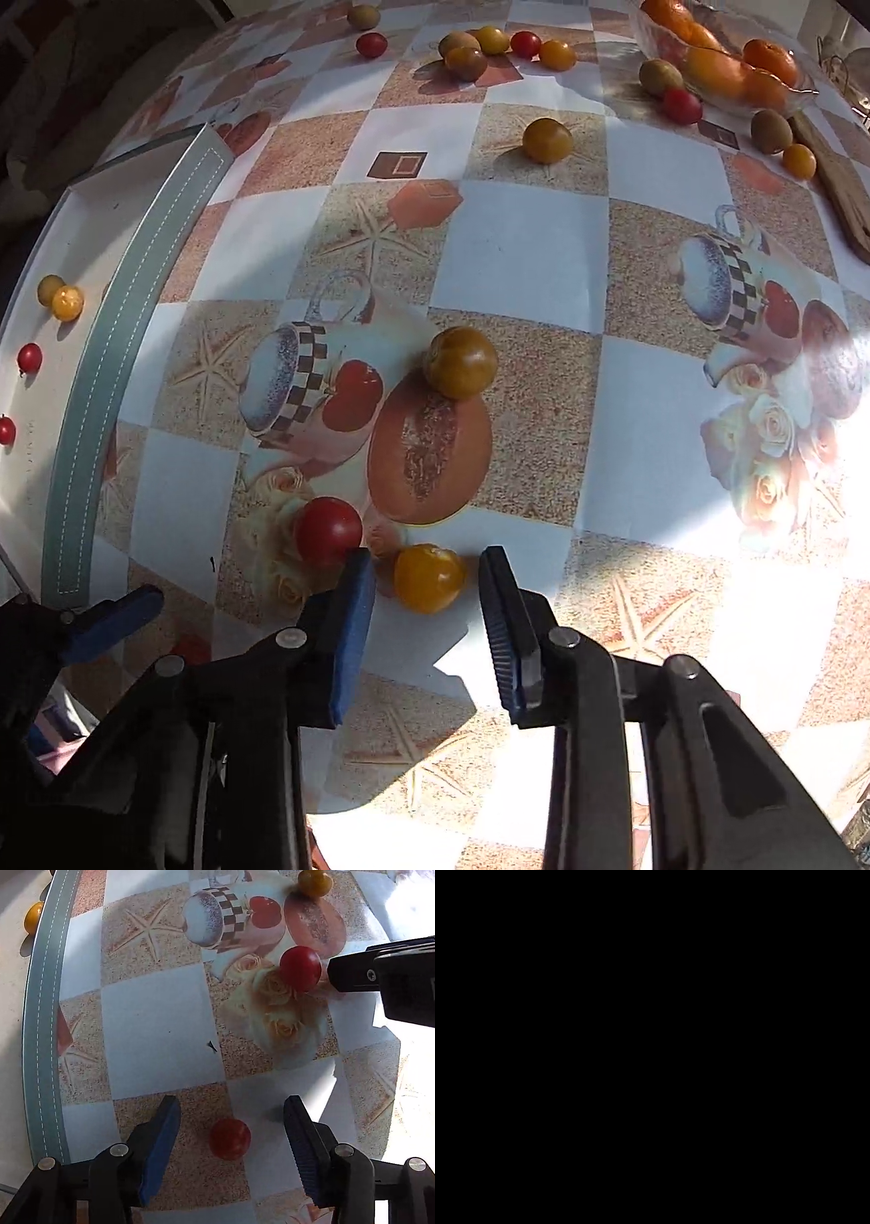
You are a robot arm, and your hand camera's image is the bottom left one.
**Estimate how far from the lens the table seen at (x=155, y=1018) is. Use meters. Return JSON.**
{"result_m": 0.135}

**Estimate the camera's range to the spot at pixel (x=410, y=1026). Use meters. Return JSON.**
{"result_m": 0.127}

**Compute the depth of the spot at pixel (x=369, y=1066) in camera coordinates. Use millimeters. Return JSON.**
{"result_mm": 125}

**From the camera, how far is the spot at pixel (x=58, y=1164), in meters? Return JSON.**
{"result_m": 0.067}

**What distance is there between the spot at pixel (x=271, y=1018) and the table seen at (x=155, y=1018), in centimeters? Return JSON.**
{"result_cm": 6.2}

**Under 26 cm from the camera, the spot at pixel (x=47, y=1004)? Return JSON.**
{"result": true}

